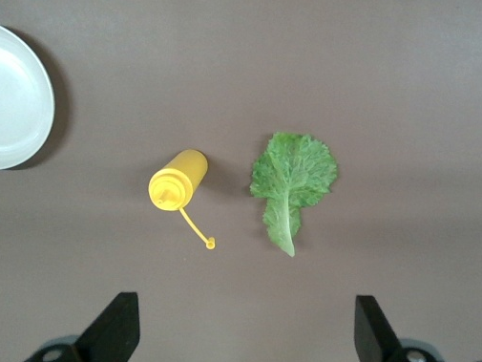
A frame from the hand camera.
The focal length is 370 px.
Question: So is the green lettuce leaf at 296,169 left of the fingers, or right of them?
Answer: It's right for the green lettuce leaf at 296,169.

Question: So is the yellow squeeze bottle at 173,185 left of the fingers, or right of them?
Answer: It's left for the yellow squeeze bottle at 173,185.

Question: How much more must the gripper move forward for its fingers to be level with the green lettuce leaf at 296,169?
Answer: Approximately 359 mm.

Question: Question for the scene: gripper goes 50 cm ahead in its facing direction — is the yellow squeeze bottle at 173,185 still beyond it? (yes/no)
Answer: no

